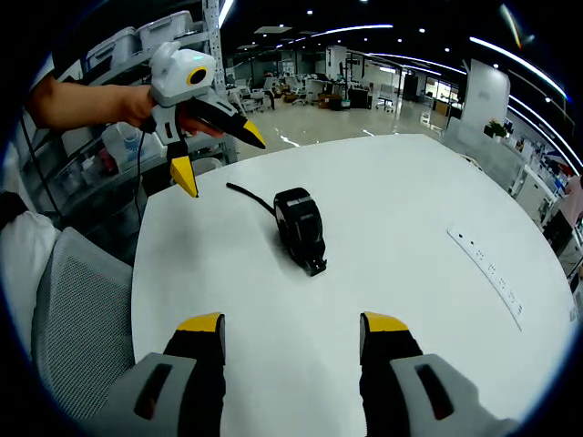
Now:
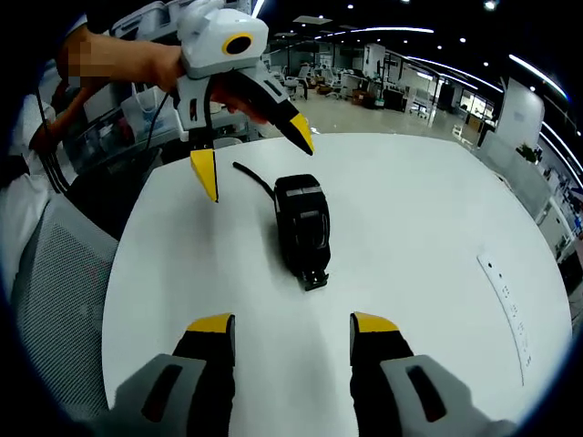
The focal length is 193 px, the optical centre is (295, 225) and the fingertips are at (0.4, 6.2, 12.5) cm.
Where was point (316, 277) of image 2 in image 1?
[317, 264]
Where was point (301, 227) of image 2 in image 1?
[302, 227]
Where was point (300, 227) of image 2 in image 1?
[301, 227]
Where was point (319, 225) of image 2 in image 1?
[314, 224]
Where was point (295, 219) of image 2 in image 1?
[297, 222]
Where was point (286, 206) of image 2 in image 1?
[288, 213]
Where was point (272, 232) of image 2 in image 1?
[274, 237]
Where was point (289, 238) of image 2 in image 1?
[293, 238]
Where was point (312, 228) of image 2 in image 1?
[310, 228]
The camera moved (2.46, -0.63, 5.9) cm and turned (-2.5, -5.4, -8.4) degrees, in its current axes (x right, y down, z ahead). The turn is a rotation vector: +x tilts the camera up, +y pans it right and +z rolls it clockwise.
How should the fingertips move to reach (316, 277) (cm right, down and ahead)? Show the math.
Same point in image 1: (317, 264)
Lens distortion: small
Without the rotation = (317, 264) rotated by (2.5, 5.4, 8.4) degrees = (330, 260)
Shift in y = 260 − 277 = -17 px
Pixels from centre = 260 − 225 = 35 px
Depth = (focal length × move down − pixels from centre × move ahead) ÷ shift = (193 × (-0.63) − 35 × 5.9) ÷ (-17) = (-121.59 − 206.5) ÷ (-17) = -328.09 ÷ (-17) = 19.3 cm
Right of the camera ≈ 2.1 cm
Down from the camera ≈ 5.4 cm
Offset = (right, down, depth) − fingertips = (2.1, 5.4, 19.3) − (0.4, 6.2, 12.5) = (1.7, -0.8, 6.8) cm
Between the fingers? no
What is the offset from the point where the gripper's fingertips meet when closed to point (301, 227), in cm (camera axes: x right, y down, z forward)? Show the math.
Same point in image 1: (302, 227)
Lens distortion: small
Without the rotation = (302, 227) rotated by (2.5, 5.4, 8.4) degrees = (321, 221)
Shift in x = 321 − 301 = 20 px
Pixels from centre = 321 − 295 = 26 px
Depth = (focal length × move right − pixels from centre × move ahead) ÷ shift = (193 × 2.46 − 26 × 5.9) ÷ 20 = (474.78 − 153.4) ÷ 20 = 321.38 ÷ 20 = 16.1 cm
Right of the camera = (x − centre x) × depth ÷ focal length = (301 − 295) × 16.1 ÷ 193 = 0.5 cm
Down from the camera = (y − centre y) × depth ÷ focal length = (227 − 225) × 16.1 ÷ 193 = 0.2 cm
Offset = (right, down, depth) − fingertips = (0.5, 0.2, 16.1) − (0.4, 6.2, 12.5) = (0.1, -6.0, 3.6) cm
Between the fingers? no
